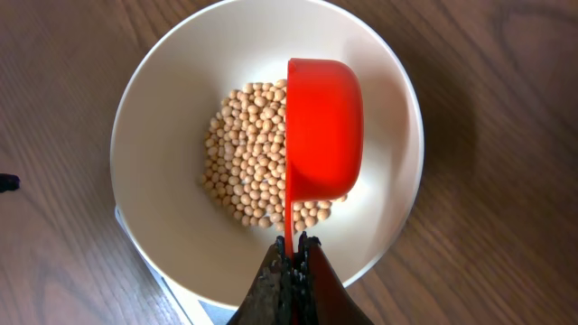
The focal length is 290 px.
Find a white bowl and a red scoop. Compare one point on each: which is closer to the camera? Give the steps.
White bowl: at (229, 48), depth ≈ 19.2 cm
Red scoop: at (323, 116), depth ≈ 10.3 cm
Depths: 10.3 < 19.2
Answer: red scoop
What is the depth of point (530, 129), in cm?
22.0
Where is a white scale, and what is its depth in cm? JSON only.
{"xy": [187, 306], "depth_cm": 23.8}
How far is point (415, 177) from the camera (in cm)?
13.4
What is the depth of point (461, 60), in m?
0.235
